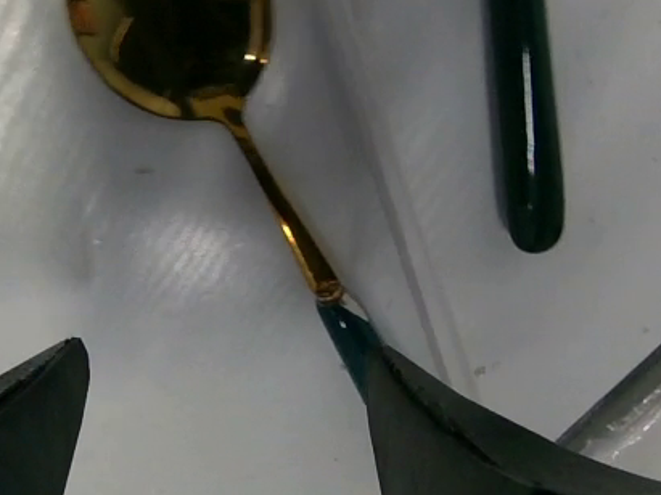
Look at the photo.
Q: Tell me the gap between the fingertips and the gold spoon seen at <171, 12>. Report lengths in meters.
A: around 0.08 m
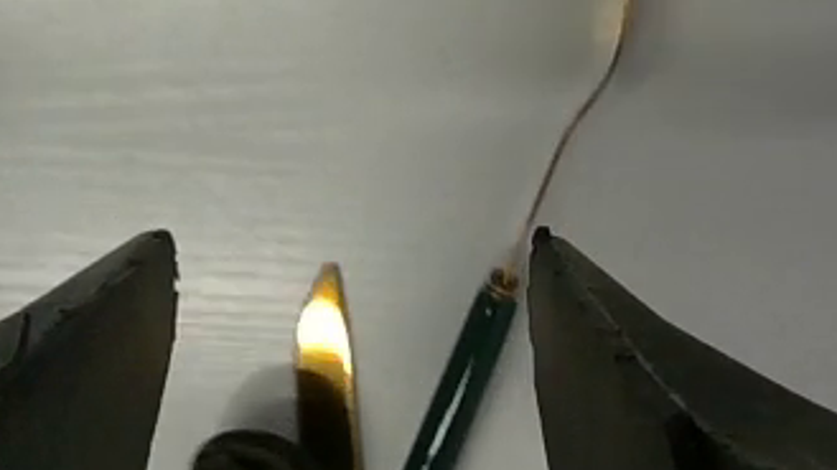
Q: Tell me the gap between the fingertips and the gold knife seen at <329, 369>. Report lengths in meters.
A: around 0.11 m
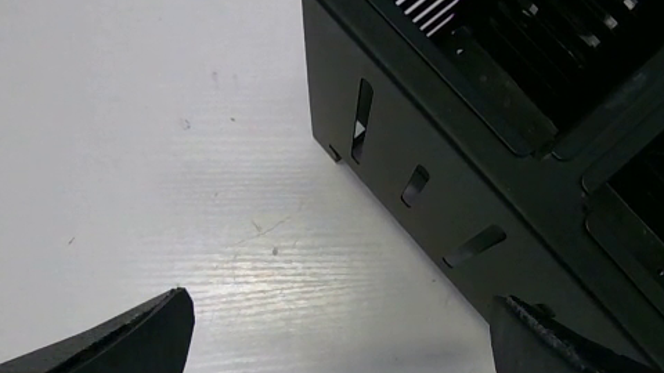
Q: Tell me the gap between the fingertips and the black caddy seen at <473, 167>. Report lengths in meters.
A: around 0.05 m
